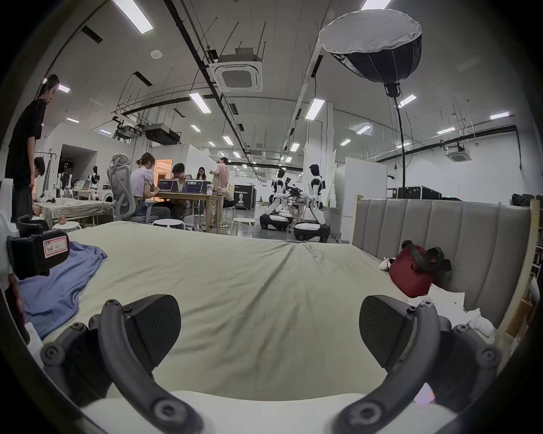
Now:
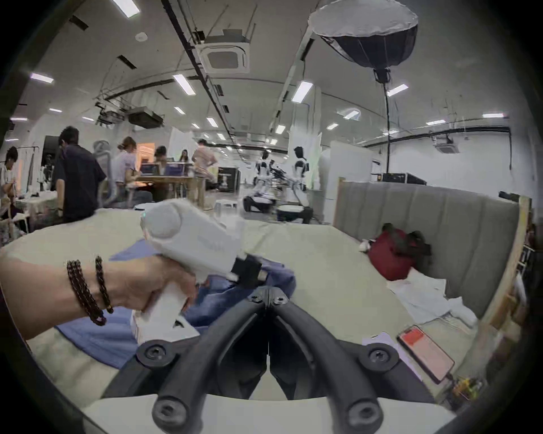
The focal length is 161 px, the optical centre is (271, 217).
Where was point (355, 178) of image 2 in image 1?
[372, 195]
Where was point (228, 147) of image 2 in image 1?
[244, 165]
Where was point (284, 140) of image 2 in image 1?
[299, 157]
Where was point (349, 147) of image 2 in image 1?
[363, 163]
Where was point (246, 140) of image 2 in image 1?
[261, 158]
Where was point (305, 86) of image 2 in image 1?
[317, 103]
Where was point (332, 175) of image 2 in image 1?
[348, 192]
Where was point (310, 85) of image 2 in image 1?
[322, 102]
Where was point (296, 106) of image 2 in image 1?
[309, 123]
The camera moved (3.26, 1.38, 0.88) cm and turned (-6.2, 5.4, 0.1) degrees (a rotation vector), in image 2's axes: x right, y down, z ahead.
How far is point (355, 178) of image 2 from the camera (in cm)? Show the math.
In image 1: (372, 195)
Lens distortion: too large to triangulate
Estimated depth ≈ 296.5 cm
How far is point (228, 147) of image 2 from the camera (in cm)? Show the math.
In image 1: (244, 165)
Lens distortion: small
With the camera's turn undone = (244, 165) rotated by (6.2, -5.4, -0.1) degrees = (226, 144)
Disparity in y = 144 - 147 = -3 px, too small to triangulate
Estimated depth ≈ 755.2 cm
